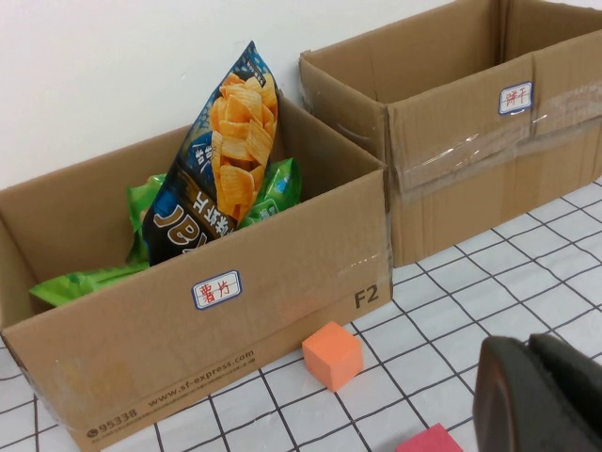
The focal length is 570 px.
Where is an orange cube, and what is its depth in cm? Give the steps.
Location: (331, 350)
Opposite edges: (315, 332), (352, 377)
Span in pixels = √((352 − 315)² + (377 − 332)²) = 58 px
True span ≈ 4.8 cm
Depth = focal length × true span / span in pixels = 570 × 4.8 / 58 = 47.2 cm
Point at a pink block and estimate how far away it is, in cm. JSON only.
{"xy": [437, 437], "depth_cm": 39.3}
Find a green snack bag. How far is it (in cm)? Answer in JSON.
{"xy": [278, 193], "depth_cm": 53.6}
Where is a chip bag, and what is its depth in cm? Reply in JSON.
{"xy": [213, 179], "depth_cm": 45.8}
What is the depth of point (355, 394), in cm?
47.3
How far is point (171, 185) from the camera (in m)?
0.406
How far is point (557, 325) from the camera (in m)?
0.497
